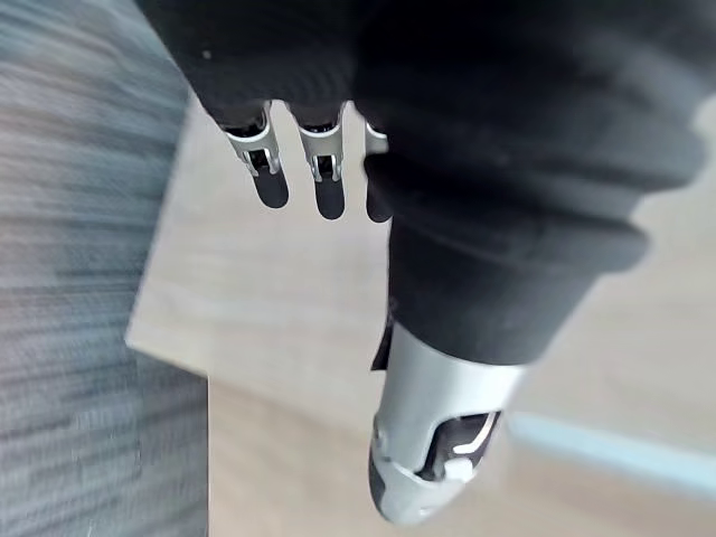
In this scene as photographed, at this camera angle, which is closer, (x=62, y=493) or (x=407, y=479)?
(x=407, y=479)

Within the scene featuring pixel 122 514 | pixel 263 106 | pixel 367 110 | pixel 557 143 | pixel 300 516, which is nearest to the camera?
pixel 557 143

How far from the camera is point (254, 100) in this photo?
7.7 cm

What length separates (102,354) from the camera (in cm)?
52.5

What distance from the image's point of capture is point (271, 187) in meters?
0.177

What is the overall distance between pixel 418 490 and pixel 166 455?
0.693m

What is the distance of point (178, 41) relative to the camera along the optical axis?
60 millimetres

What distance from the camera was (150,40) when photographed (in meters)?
0.598

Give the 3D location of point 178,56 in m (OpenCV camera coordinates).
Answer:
(-0.036, -0.042, 0.065)

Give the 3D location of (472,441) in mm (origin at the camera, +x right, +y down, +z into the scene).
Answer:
(19, 29, 61)

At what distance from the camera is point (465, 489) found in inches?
11.95

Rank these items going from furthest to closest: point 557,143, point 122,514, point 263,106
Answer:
point 122,514
point 263,106
point 557,143

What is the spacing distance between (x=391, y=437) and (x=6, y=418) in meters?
0.627

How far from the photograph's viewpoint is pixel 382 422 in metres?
0.070

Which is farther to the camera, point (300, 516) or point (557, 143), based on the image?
point (300, 516)

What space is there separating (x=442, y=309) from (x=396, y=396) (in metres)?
0.023

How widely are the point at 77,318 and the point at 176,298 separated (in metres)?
0.136

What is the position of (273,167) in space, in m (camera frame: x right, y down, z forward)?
(-0.044, -0.052, 0.158)

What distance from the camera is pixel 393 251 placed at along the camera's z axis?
0.070m

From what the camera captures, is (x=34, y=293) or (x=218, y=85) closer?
(x=218, y=85)

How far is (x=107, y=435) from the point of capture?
0.528 m

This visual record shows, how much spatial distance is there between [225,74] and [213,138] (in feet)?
1.892

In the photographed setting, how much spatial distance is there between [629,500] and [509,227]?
1.011 ft
